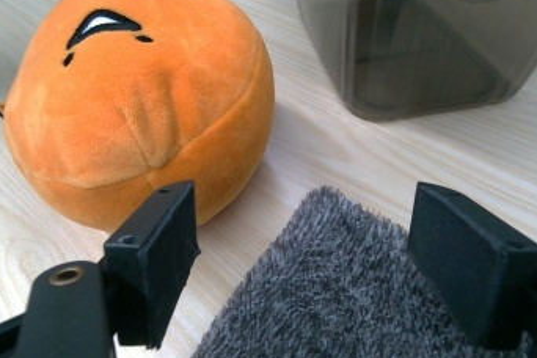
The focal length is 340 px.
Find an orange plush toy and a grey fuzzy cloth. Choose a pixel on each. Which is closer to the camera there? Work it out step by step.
Orange plush toy: at (138, 107), depth ≈ 11.8 cm
Grey fuzzy cloth: at (333, 303), depth ≈ 13.9 cm
Comparison: 11.8 < 13.9
Closer to the camera: orange plush toy
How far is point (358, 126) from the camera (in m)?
0.230
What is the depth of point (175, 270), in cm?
8.2
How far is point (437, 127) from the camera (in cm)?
22.4
